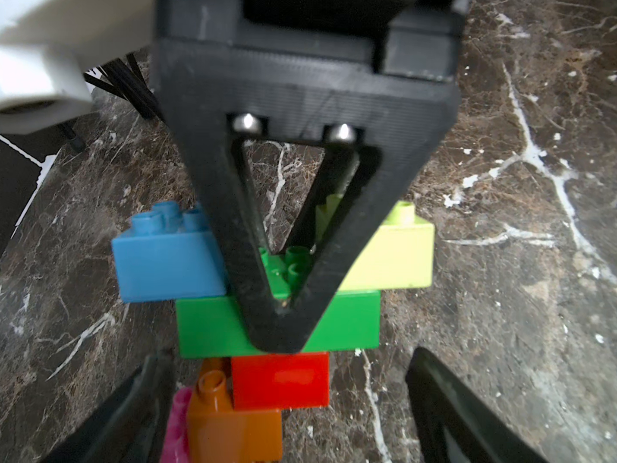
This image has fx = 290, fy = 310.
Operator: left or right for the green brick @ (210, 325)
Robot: I'd say left.
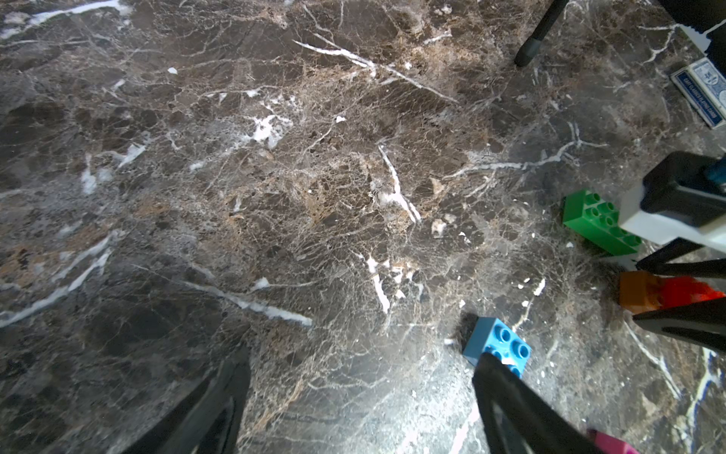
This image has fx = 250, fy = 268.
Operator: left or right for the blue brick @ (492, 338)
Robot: I'd say right.
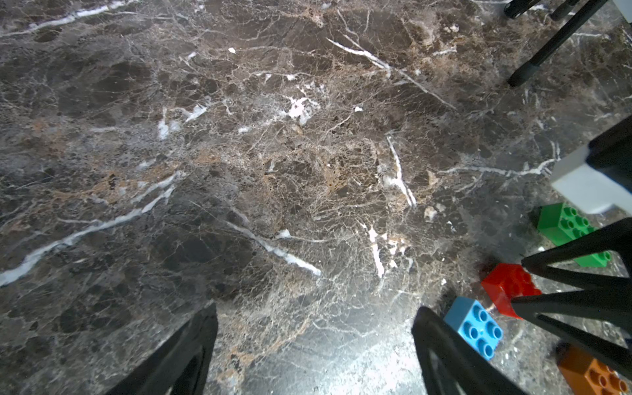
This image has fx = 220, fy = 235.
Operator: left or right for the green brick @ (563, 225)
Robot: I'd say right.
